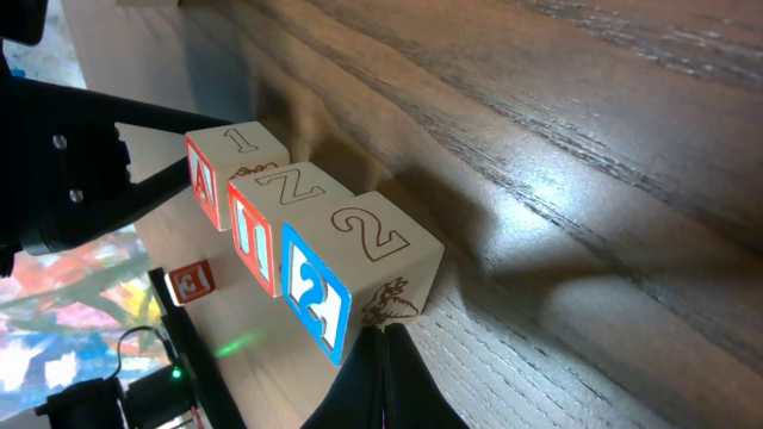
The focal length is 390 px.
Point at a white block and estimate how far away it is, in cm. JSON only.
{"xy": [279, 194], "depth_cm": 11.8}
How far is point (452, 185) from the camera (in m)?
0.090
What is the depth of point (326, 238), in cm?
9.4
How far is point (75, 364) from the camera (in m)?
1.270
